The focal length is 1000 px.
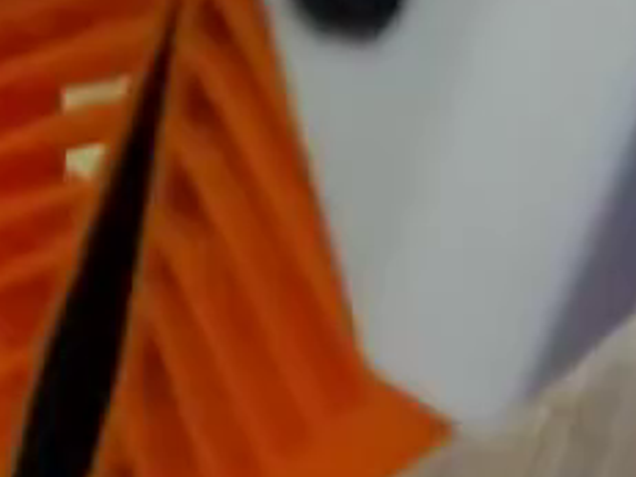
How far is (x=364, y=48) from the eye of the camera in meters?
0.082

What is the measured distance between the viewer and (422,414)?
9.2 cm

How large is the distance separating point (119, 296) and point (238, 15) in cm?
4.2

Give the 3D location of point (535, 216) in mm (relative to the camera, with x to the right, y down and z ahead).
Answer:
(17, -2, 77)

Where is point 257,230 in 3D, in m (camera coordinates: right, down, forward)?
(-0.006, -0.001, 0.102)

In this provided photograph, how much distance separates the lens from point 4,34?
118 mm

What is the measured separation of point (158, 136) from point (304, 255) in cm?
2.4

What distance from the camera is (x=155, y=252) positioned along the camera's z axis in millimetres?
110

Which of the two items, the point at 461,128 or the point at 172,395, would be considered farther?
the point at 172,395

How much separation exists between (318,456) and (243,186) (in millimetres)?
28

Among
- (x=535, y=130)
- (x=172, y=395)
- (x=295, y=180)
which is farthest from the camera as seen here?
(x=172, y=395)

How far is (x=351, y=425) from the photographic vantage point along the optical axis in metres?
0.097

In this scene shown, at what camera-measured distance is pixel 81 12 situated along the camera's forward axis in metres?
0.112

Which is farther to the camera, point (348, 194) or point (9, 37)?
point (9, 37)

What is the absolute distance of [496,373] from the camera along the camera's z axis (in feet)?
0.269

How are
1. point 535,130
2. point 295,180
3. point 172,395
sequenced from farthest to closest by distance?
1. point 172,395
2. point 295,180
3. point 535,130

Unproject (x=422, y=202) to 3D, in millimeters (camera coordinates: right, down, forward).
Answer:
(9, -3, 82)

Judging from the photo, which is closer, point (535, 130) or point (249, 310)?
point (535, 130)

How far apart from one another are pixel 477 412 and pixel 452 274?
0.012 m

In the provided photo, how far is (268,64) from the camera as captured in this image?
0.095m

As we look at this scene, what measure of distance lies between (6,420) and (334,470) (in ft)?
0.168

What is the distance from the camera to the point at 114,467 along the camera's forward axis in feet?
0.402
